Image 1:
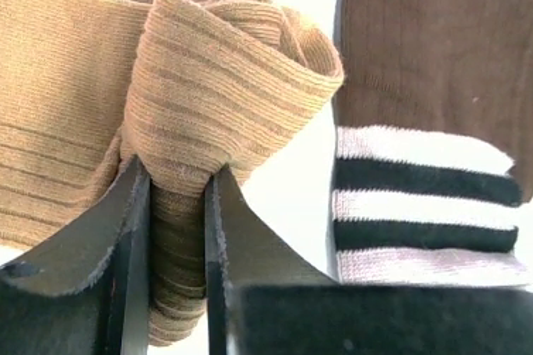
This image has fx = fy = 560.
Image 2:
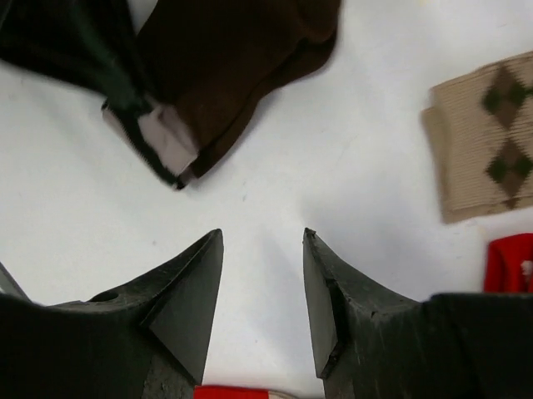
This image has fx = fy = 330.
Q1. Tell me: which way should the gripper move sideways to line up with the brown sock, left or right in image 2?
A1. Right

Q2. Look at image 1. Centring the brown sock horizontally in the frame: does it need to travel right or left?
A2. Left

